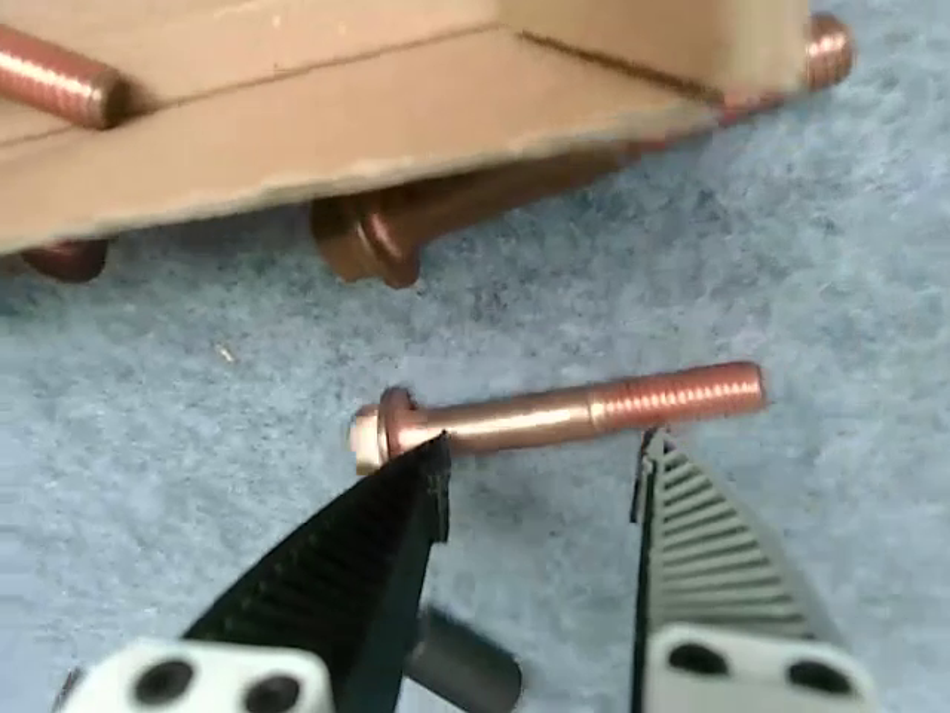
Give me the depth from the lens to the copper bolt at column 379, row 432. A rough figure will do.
0.13 m

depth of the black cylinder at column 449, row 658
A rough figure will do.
0.17 m

